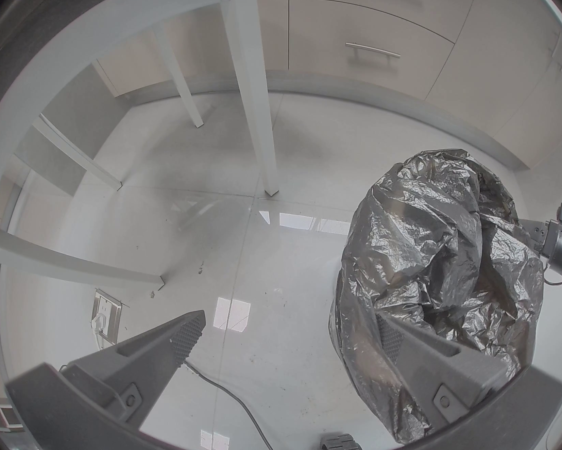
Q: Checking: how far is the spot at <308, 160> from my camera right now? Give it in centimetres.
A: Somewhere near 43.7 centimetres.
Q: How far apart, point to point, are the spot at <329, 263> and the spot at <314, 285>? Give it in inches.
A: 2.1 inches
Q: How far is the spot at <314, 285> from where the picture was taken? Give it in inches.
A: Roughly 13.0 inches.
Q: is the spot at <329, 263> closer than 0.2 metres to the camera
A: no
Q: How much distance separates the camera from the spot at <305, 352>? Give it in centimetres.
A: About 28.4 centimetres from the camera.
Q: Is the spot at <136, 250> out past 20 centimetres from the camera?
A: yes
